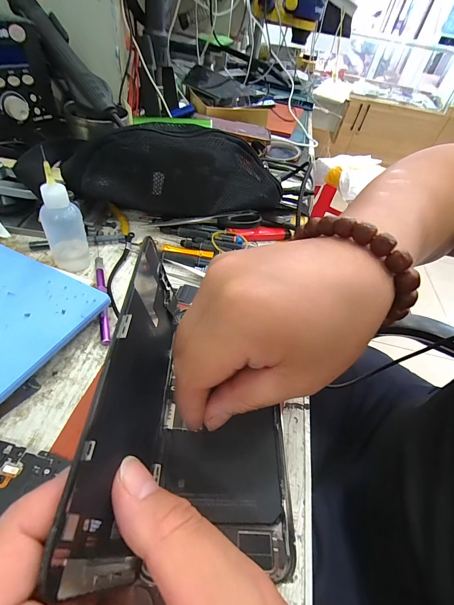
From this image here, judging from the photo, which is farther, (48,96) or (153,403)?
(48,96)

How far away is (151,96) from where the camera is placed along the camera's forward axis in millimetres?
545

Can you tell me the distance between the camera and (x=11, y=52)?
14.46 inches

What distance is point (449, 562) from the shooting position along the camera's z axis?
0.202 m

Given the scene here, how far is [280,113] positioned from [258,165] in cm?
48.5

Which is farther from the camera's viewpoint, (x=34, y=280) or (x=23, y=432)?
(x=34, y=280)

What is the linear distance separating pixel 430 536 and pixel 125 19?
746 mm

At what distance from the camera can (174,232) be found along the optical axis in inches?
14.42

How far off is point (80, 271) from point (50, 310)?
82mm

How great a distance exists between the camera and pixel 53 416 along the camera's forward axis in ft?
0.665

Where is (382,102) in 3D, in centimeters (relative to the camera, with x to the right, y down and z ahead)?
(115.4, -148.9, 212.7)

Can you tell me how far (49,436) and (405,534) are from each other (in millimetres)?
300

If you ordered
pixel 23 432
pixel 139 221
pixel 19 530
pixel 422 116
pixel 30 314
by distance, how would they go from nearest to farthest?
1. pixel 19 530
2. pixel 23 432
3. pixel 30 314
4. pixel 139 221
5. pixel 422 116

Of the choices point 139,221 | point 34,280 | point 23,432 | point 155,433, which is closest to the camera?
point 155,433

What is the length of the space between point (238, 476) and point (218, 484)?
0.012 metres

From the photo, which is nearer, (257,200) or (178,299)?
(178,299)

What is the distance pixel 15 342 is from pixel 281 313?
0.667 ft

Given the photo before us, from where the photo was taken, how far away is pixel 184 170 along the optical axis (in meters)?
0.340

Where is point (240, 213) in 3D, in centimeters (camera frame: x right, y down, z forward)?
(1.8, -12.0, 38.8)

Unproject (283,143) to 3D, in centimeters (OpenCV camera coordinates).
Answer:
(12.2, -34.0, 61.2)

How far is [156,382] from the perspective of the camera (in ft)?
0.598

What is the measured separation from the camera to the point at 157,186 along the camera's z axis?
34.2 cm

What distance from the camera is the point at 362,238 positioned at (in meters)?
0.150
